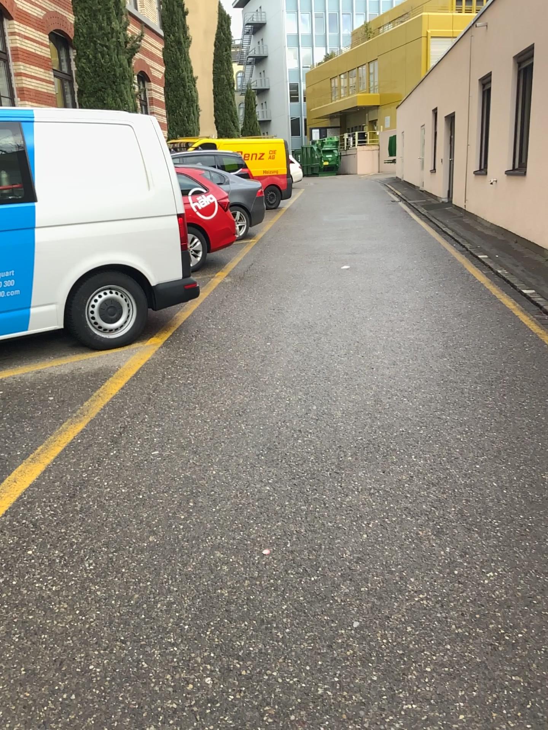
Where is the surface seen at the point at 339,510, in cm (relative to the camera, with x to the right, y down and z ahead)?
(30, 68, 271)

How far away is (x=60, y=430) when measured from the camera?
3.57m

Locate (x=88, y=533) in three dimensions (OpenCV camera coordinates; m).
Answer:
(-0.78, 0.75, 2.58)

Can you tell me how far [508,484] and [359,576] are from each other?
1013 mm

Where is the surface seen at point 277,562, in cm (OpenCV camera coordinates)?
(2, 80, 238)

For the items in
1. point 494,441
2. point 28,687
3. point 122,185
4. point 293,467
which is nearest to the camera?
point 28,687

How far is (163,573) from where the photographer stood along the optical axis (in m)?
2.33

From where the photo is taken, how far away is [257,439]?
3.38 meters

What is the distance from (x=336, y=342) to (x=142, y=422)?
1.84 m

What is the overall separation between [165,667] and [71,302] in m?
3.40

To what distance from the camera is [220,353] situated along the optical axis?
4.72m

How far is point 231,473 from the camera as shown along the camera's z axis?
3.04 m

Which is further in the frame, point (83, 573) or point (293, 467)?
point (293, 467)

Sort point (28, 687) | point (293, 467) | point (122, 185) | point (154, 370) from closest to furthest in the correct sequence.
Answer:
point (28, 687) → point (293, 467) → point (154, 370) → point (122, 185)

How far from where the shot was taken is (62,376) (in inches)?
175

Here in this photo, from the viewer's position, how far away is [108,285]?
4848 millimetres

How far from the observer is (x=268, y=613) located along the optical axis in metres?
2.12

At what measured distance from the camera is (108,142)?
484 cm

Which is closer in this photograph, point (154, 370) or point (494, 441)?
point (494, 441)

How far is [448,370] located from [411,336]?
693mm

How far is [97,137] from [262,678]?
4.20 m

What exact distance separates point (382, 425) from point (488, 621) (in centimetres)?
157

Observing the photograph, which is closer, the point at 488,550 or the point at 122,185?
the point at 488,550
